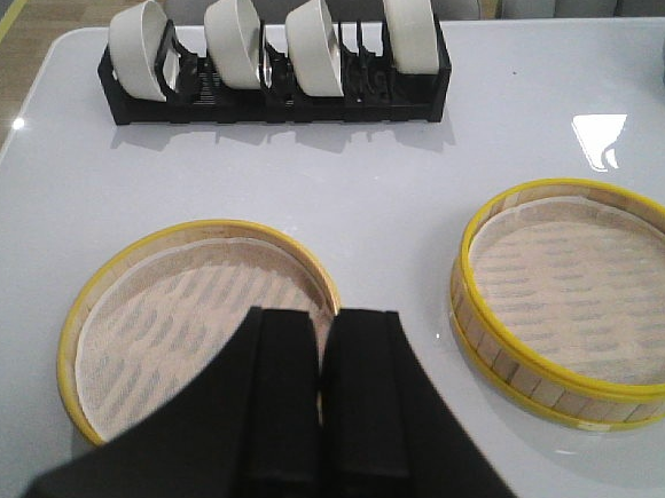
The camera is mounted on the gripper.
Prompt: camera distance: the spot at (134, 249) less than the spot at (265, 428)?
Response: No

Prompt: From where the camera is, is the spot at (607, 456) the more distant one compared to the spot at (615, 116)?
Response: No

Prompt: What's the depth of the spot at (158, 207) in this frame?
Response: 60.3 centimetres

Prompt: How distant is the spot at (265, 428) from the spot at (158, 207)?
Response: 55.7 centimetres

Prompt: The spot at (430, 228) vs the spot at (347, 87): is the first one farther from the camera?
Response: No

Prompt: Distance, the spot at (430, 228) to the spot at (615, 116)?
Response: 30.8 centimetres

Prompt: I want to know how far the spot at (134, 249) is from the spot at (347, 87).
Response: 33.7 centimetres

